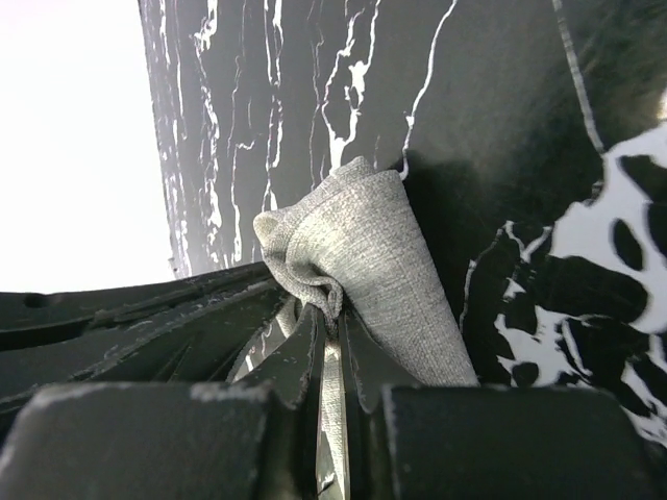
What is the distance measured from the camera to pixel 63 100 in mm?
485

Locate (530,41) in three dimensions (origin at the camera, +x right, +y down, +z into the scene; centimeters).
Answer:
(3.9, -4.3, 8.2)

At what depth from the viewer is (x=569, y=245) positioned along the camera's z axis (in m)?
0.086

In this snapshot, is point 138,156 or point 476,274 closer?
point 476,274

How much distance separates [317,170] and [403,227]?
0.071 metres

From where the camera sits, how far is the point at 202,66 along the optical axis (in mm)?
279

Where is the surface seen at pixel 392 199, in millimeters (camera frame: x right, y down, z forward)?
(15, -15, 113)

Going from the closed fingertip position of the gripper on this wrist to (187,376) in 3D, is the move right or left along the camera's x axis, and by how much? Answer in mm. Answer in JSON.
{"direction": "left", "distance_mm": 54}

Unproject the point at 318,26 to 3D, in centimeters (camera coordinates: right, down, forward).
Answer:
(-0.7, -8.2, 14.6)

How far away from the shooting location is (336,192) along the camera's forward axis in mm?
123

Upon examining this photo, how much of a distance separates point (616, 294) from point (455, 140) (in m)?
0.051

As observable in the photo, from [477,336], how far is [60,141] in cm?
58.4

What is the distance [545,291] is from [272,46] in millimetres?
155

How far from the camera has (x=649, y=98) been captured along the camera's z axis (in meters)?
0.067

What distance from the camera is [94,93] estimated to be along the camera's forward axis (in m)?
0.496

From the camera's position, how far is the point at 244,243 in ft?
0.955

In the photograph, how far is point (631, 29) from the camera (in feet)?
0.222

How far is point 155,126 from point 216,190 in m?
0.249

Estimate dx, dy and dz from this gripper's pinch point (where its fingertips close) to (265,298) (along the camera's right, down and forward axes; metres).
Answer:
(-0.025, -0.003, 0.002)

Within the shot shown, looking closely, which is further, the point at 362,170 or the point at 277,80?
the point at 277,80

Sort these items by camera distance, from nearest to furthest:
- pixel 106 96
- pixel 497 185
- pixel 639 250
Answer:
pixel 639 250
pixel 497 185
pixel 106 96

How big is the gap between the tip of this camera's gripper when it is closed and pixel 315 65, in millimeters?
92

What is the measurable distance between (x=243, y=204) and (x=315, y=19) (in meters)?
0.147

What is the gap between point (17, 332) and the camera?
120mm

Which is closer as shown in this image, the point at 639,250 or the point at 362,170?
the point at 639,250

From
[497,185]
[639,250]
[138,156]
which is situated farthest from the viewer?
[138,156]

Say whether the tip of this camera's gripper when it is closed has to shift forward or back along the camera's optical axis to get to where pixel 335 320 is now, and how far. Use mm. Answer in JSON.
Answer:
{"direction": "back", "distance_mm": 20}
